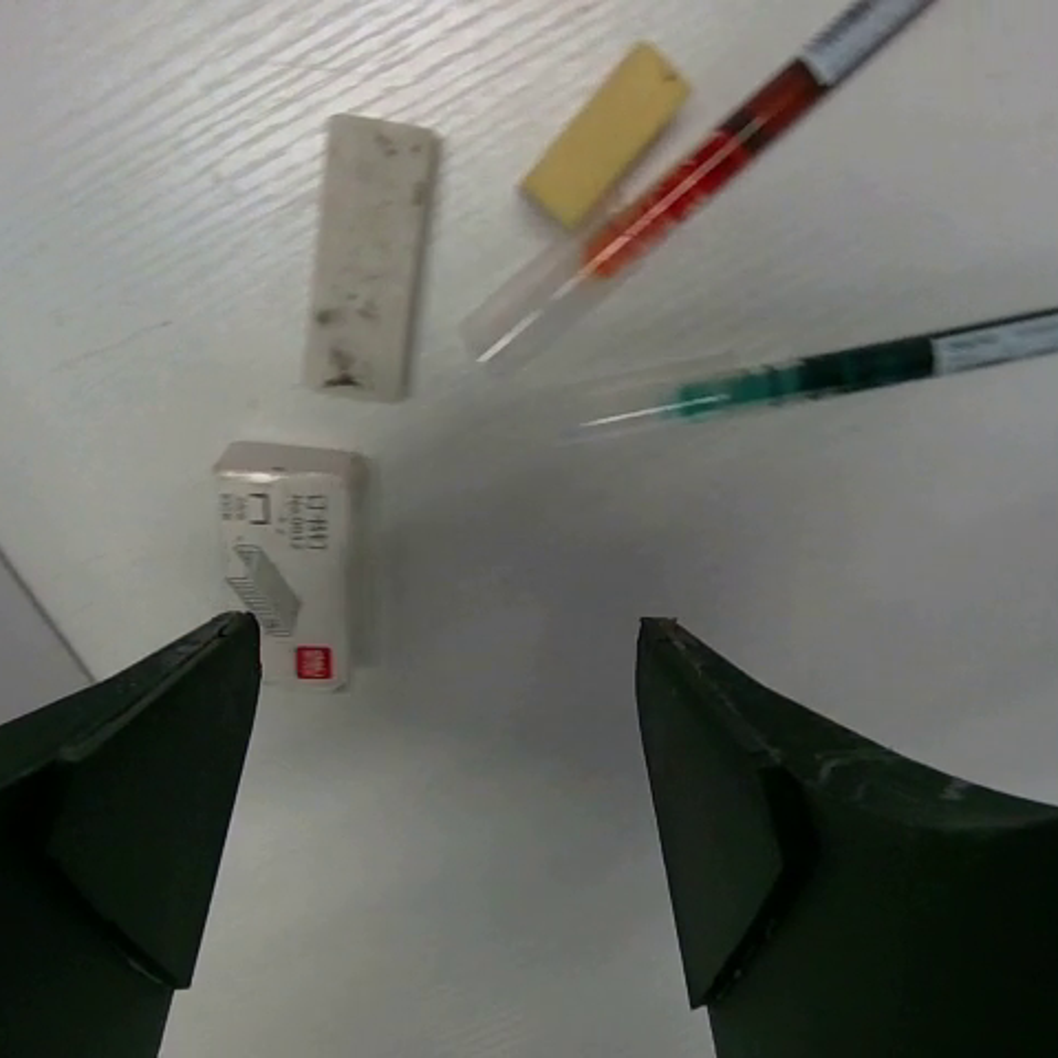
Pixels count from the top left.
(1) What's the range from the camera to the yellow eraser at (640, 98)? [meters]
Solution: 0.151 m.
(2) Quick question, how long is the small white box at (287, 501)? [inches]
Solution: 2.2 in.
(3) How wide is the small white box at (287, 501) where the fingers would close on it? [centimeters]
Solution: 2.9 cm.
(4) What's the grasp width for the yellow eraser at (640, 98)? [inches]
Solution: 0.5 in.
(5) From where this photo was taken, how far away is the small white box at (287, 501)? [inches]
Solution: 7.4 in.
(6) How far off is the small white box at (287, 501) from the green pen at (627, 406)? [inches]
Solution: 3.0 in.
